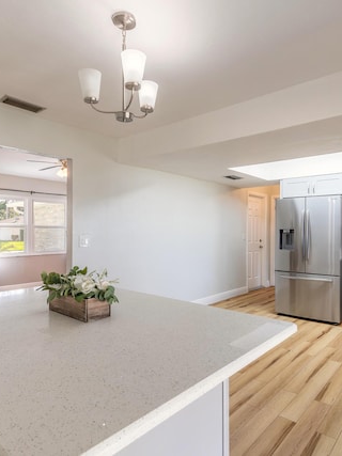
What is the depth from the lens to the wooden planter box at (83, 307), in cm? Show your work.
Edge pixels: (49, 307), (111, 312)
Physical span parallel to the image plane ≈ 26.3 cm
Apparent span = sqrt((111 - 49)^2 + (312 - 307)^2) = 62 px
Focal length ≈ 310 px
Distance from the camera = focal length * physical span / apparent span = 310 * 26.3 / 62 = 131.5 cm
